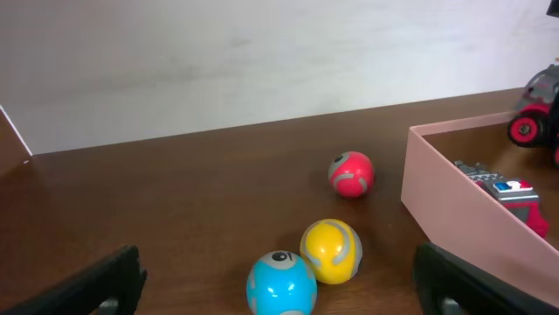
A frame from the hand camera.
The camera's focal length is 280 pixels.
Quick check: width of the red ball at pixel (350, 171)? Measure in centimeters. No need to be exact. 6 centimeters
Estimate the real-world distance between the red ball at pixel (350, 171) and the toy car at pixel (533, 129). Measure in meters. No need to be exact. 0.18 meters
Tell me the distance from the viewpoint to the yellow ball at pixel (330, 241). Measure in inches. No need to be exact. 10 inches
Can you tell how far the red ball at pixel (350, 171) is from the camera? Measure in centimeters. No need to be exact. 35 centimeters
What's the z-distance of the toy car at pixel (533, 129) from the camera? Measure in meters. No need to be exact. 0.26 meters
